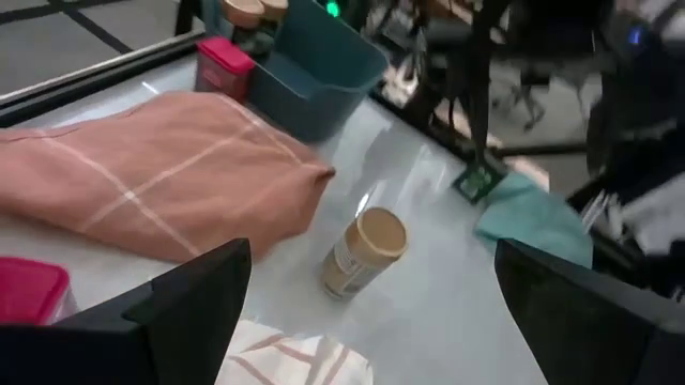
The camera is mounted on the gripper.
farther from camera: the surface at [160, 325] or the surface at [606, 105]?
The surface at [606, 105]
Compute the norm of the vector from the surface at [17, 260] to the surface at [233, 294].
Approx. 230mm
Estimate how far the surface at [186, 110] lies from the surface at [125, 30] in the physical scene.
Approx. 1982mm
